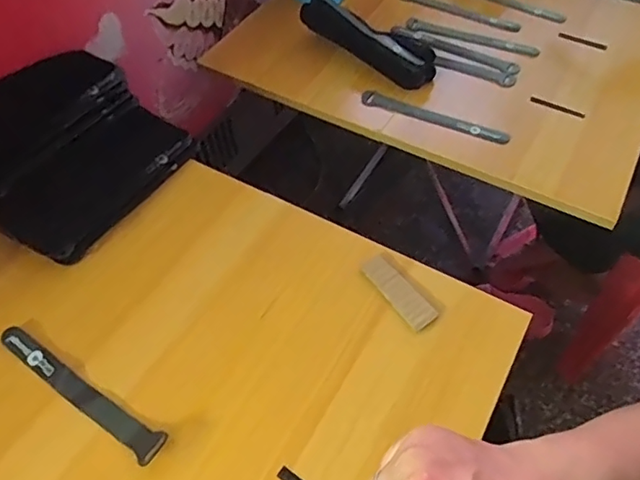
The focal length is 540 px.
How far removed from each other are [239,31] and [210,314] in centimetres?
47.2

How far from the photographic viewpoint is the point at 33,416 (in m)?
0.464

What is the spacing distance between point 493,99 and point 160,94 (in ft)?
1.626

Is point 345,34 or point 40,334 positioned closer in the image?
point 40,334

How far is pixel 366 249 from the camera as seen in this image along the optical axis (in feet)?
1.737

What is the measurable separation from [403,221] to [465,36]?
499mm

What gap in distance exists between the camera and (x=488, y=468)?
0.883ft

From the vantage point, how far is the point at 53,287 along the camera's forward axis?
1.733 ft

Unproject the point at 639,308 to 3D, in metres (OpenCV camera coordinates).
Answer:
(0.507, 0.109, 0.830)

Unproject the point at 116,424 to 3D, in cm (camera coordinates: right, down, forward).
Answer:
(-16.4, 14.9, 44.7)

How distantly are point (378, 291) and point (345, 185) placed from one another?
741 millimetres

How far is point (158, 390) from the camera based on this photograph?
1.518 ft

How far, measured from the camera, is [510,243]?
119.6 centimetres

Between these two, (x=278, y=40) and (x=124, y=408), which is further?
(x=278, y=40)

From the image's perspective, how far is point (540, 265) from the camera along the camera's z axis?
1098 mm

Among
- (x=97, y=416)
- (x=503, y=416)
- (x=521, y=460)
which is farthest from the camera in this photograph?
(x=503, y=416)

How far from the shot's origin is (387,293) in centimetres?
50.4

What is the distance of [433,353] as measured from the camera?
47.3cm

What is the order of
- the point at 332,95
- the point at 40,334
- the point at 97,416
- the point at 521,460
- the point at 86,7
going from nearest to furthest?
1. the point at 521,460
2. the point at 97,416
3. the point at 40,334
4. the point at 86,7
5. the point at 332,95

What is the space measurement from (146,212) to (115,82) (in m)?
0.167

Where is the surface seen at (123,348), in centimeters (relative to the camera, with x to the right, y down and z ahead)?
(-17.4, 9.6, 48.8)

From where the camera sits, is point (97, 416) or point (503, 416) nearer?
point (97, 416)

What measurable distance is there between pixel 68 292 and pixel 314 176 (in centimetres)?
76.6
